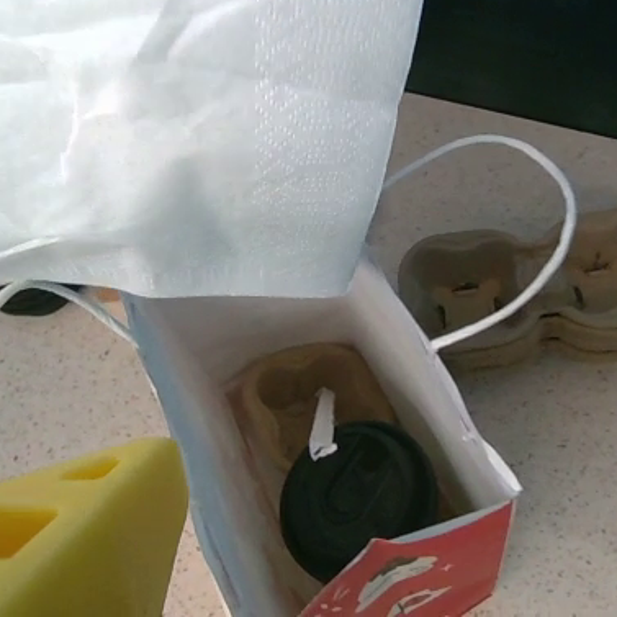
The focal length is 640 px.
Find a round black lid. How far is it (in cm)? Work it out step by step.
Pixel: (372, 490)
Opposite edges: (281, 532), (425, 454)
Span in pixels = √((425 - 281)² + (532 - 454)²) = 164 px
Real span ≈ 8.8 cm
Depth = focal length × real span / span in pixels = 640 × 8.8 / 164 = 34.3 cm
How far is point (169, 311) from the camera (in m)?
0.381
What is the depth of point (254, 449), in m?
0.457
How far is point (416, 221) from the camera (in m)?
0.638
